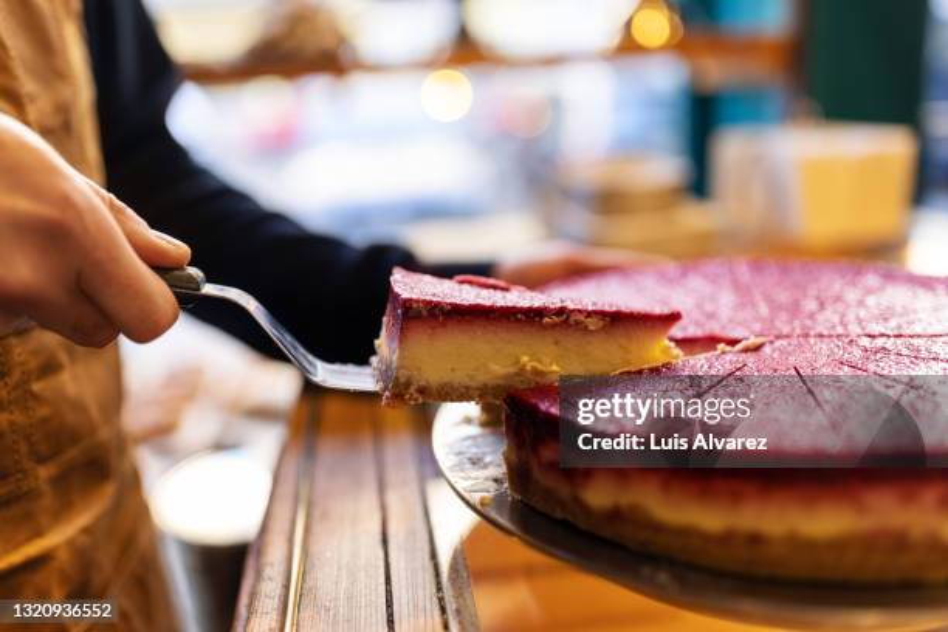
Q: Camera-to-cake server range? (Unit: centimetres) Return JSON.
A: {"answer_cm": 56.0}
